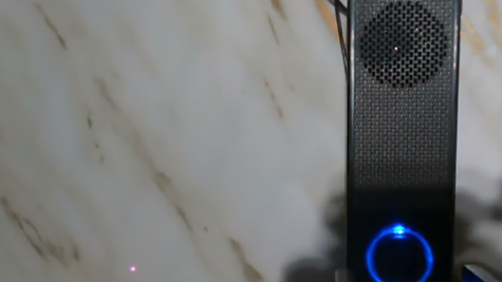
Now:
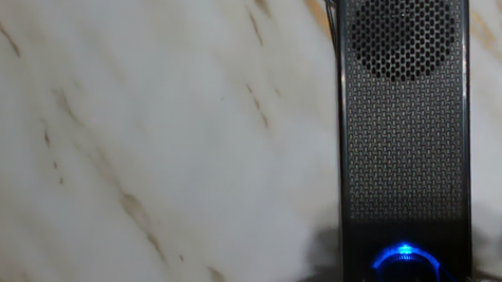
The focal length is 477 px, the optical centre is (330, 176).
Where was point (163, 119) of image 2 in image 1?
[191, 108]
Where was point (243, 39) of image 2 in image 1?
[263, 39]
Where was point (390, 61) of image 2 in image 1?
[392, 70]
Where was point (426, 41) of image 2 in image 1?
[423, 54]
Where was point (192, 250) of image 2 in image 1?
[216, 223]
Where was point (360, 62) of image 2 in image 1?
[367, 70]
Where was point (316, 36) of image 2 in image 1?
[327, 38]
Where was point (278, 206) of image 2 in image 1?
[291, 187]
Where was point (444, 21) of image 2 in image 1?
[438, 38]
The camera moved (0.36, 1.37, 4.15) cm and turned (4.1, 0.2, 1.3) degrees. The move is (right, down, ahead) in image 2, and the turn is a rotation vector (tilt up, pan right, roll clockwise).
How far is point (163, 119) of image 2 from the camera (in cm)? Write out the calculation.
Match in image 1: (191, 108)
Lens distortion: small
Corrected for the turn = (191, 108) rotated by (-4.1, -0.2, -1.3) degrees = (189, 146)
Disparity in y = 146 - 119 = 27 px
Pixels from centre = 146 - 176 = -30 px
Depth = (focal length · move down - pixels from centre · move ahead) / disparity = (477 · 1.37 - (-30) · 4.15) / 27 = (653.49 - (-124.5)) / 27 = 777.99 / 27 = 28.8 cm
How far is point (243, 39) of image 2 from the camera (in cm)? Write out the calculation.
Match in image 1: (263, 39)
Lens distortion: small
Corrected for the turn = (263, 39) rotated by (-4.1, -0.2, -1.3) degrees = (260, 77)
Disparity in y = 77 - 39 = 38 px
Pixels from centre = 77 - 176 = -99 px
Depth = (focal length · move down - pixels from centre · move ahead) / disparity = (477 · 1.37 - (-99) · 4.15) / 38 = (653.49 - (-410.85)) / 38 = 1064.34 / 38 = 28.0 cm
